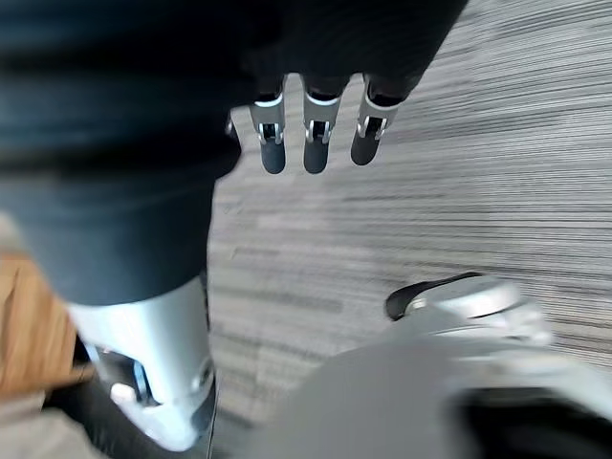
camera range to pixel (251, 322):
691 millimeters
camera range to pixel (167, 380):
68 millimeters
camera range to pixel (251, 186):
760 millimeters
